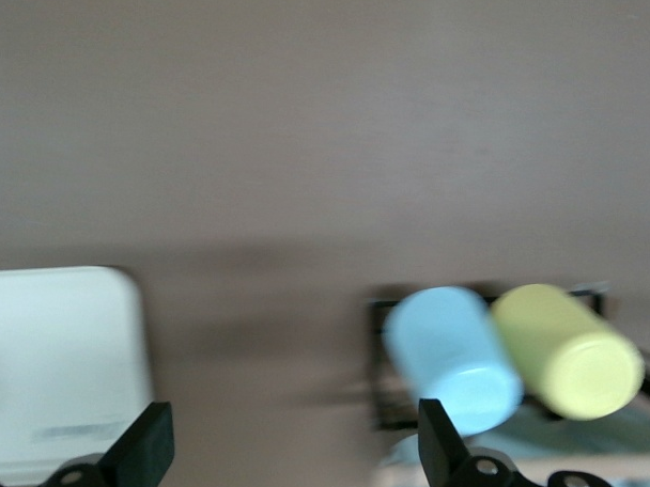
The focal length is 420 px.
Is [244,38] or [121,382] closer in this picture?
[244,38]

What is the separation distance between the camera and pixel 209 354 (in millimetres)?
411

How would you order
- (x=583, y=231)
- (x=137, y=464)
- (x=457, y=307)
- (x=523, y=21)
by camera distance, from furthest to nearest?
(x=583, y=231) → (x=523, y=21) → (x=457, y=307) → (x=137, y=464)

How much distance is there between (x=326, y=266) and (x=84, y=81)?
0.919ft

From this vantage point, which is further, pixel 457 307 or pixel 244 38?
pixel 244 38

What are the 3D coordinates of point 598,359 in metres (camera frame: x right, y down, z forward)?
(0.162, 0.069, 0.243)

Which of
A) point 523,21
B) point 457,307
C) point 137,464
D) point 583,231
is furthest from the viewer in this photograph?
point 583,231

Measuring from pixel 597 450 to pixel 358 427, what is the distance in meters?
0.215

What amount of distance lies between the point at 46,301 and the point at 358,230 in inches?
12.30

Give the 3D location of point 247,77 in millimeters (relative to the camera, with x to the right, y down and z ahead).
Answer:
(-71, -151, 379)

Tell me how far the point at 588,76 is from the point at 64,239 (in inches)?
20.28

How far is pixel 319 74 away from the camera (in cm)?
37.9

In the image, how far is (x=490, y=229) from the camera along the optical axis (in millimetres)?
398

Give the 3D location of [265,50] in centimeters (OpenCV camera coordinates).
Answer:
(-5.4, -17.5, 37.6)

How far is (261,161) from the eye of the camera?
1.274 feet

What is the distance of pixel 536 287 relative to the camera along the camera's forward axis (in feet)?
1.012

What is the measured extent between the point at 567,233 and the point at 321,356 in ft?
0.880

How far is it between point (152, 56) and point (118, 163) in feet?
0.339

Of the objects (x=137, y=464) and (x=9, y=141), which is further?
(x=9, y=141)

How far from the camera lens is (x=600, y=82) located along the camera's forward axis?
0.381 m

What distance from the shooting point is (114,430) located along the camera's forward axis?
0.417 meters

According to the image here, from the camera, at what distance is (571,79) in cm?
38.1

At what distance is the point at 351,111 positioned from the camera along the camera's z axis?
0.383 meters
